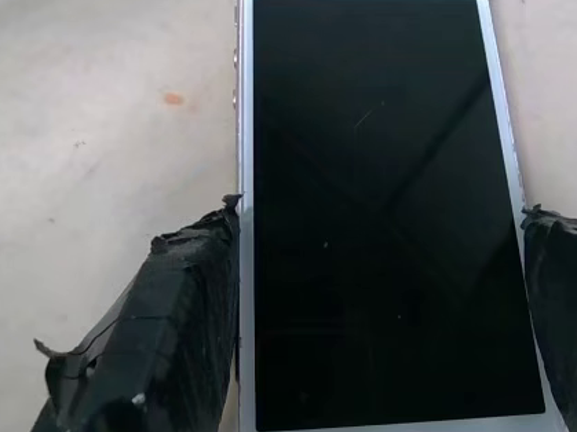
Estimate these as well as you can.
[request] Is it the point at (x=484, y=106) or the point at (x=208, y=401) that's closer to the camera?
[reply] the point at (x=208, y=401)
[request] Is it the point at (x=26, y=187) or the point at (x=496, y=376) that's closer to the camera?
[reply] the point at (x=496, y=376)
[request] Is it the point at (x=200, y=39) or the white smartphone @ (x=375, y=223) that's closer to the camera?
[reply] the white smartphone @ (x=375, y=223)
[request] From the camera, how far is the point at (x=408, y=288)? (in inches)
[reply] 3.8 in
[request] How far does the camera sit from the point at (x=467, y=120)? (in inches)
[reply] 4.3 in
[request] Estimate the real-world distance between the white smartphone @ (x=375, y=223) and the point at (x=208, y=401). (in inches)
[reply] 1.8 in
